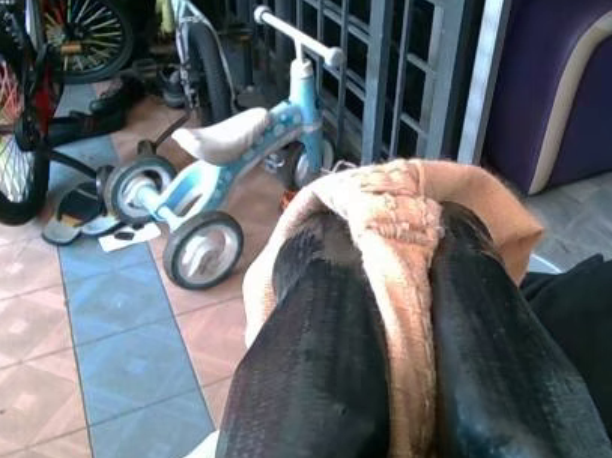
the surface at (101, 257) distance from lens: 136.7 centimetres.
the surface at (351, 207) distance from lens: 7.9 centimetres.
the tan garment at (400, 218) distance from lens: 7.7 centimetres.
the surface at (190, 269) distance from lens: 123.3 centimetres.
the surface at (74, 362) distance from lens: 114.8 centimetres.
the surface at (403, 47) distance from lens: 122.3 centimetres.
